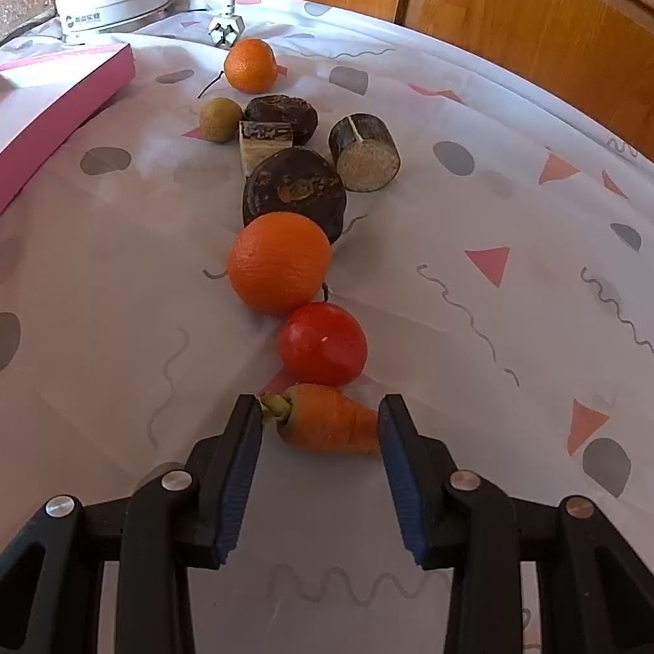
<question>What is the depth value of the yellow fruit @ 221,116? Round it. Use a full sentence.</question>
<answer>The range from the camera to the yellow fruit @ 221,116 is 20 centimetres.</answer>
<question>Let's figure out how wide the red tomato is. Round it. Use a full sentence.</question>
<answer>To grasp the red tomato, the gripper must open about 3 centimetres.</answer>
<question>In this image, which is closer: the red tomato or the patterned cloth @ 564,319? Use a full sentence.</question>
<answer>Of the two, the red tomato and the patterned cloth @ 564,319, the one nearest the camera is the red tomato.</answer>
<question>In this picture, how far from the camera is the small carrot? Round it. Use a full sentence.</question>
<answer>Looking through the camera, the small carrot is about 12 centimetres away.</answer>
